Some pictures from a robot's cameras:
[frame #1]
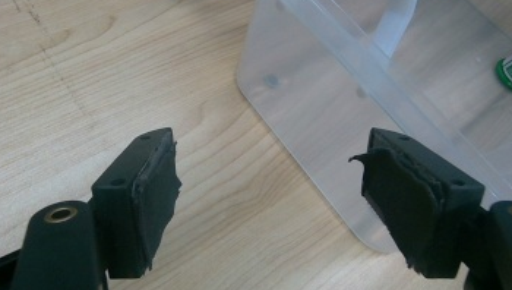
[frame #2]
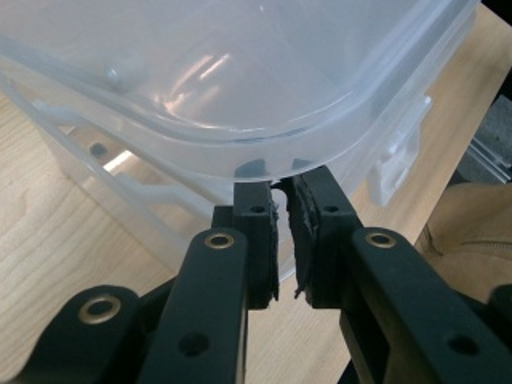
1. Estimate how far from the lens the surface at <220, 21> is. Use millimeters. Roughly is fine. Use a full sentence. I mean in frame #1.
The z-distance from the camera to the surface at <220, 21> is 260 mm.
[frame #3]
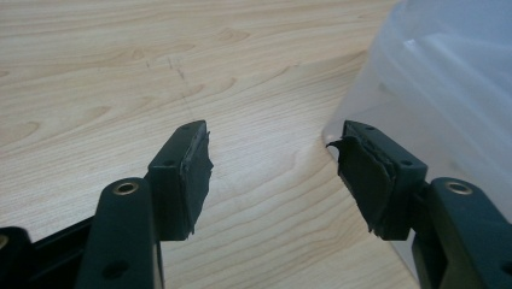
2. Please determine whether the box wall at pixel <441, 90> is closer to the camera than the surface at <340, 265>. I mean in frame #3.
yep
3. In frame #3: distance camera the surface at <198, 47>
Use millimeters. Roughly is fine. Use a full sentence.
In camera coordinates, the surface at <198, 47> has a depth of 279 mm.
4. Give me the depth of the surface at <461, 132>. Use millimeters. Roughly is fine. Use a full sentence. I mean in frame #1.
Seen from the camera, the surface at <461, 132> lies at a depth of 272 mm.
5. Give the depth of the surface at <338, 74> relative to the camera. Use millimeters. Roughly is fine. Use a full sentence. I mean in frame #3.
The estimated depth of the surface at <338, 74> from the camera is 293 mm.
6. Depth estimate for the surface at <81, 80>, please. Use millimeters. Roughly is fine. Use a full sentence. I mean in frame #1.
From where the picture was taken, the surface at <81, 80> is about 209 mm away.
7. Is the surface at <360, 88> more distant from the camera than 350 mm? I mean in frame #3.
nope
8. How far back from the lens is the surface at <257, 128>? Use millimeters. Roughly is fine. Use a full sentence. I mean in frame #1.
From where the picture was taken, the surface at <257, 128> is about 224 mm away.
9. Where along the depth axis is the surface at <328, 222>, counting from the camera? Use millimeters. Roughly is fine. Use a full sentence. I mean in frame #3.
The image puts the surface at <328, 222> at a depth of 199 mm.
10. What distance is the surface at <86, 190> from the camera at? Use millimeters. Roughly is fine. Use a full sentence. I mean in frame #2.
The surface at <86, 190> appears at a camera distance of 251 mm.
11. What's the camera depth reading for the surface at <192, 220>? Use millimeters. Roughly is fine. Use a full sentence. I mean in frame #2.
The range from the camera to the surface at <192, 220> is 269 mm.
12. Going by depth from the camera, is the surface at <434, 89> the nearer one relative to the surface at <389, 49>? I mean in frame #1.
nope
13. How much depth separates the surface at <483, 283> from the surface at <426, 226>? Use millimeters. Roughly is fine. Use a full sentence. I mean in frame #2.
From the viewpoint, the surface at <426, 226> is farther than the surface at <483, 283> by approximately 95 mm.
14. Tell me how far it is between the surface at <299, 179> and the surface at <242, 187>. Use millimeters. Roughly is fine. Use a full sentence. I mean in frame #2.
The actual distance between the surface at <299, 179> and the surface at <242, 187> is close to 18 mm.
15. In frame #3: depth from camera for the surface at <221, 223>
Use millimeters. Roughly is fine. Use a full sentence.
Looking through the camera, the surface at <221, 223> is about 186 mm away.
